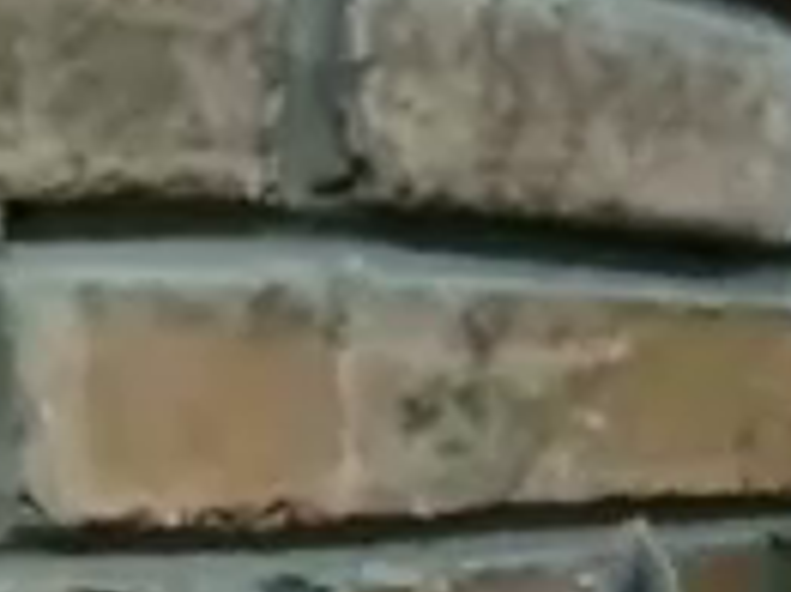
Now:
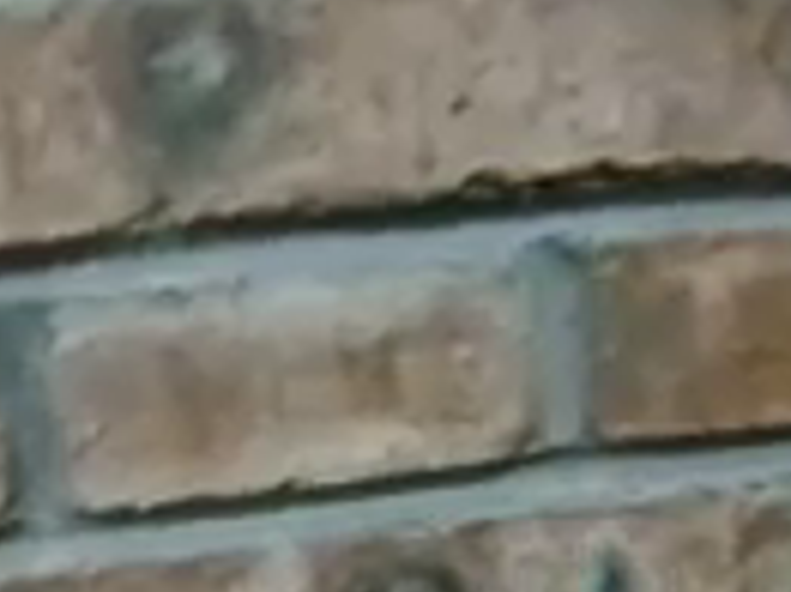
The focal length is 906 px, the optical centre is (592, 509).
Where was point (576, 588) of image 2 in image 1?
out of view
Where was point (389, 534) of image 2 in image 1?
out of view
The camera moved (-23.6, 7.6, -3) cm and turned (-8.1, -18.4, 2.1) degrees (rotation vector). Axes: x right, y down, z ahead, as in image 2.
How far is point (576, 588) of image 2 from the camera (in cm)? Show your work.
Same point in image 1: out of view, so can't triangulate
Estimated depth ≈ 21.9 cm
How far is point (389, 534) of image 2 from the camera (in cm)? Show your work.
Same point in image 1: out of view, so can't triangulate
Estimated depth ≈ 20.6 cm
